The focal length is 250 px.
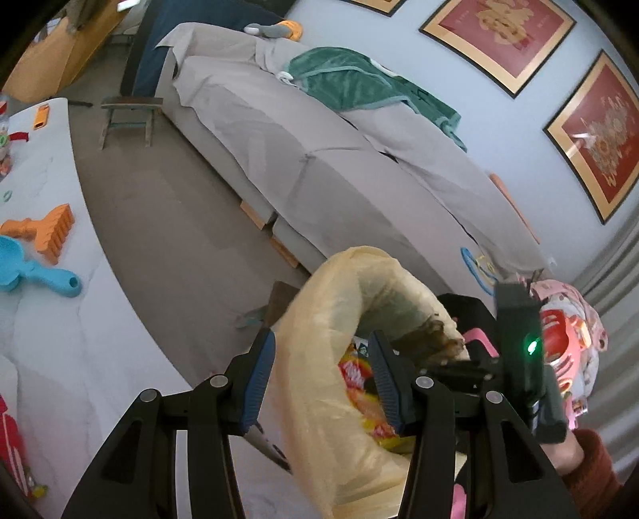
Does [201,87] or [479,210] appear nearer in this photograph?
[201,87]

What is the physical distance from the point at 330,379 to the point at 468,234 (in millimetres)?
1143

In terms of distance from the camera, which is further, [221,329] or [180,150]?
[180,150]

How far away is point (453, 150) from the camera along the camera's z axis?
96.0 cm

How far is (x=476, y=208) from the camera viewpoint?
3.213 ft

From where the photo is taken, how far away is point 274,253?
0.923 metres

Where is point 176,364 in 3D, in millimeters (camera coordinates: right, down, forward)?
(-380, 250, 535)

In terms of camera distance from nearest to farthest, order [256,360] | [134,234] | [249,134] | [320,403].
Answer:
1. [256,360]
2. [320,403]
3. [134,234]
4. [249,134]

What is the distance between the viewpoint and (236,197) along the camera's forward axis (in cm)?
98.0

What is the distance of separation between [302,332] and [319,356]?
0.76 inches

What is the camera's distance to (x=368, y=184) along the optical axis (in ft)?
2.283

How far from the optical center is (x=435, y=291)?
0.617 m

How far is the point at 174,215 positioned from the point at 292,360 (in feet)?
2.780

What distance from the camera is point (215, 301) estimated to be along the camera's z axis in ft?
2.278

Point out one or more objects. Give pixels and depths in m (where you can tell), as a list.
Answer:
- white table (52, 319)
- grey sofa (320, 159): 0.660 m
- blue scoop (28, 271)
- orange rake (48, 231)

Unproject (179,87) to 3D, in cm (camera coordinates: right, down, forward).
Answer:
(-69.6, -90.7, 80.9)

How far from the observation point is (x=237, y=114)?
73.7 cm

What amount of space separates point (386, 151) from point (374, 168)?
0.365 meters
